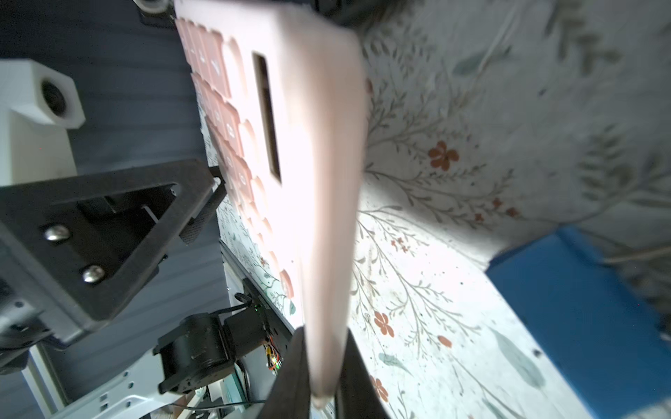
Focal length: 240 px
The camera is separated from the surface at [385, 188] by 0.151 m.
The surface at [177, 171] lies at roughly 0.113 m from the camera.
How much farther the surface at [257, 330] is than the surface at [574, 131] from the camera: 0.306 m.
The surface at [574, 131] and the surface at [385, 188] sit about 0.086 m from each other.
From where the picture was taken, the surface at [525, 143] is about 0.091 m away.
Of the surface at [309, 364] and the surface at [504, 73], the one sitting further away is the surface at [504, 73].
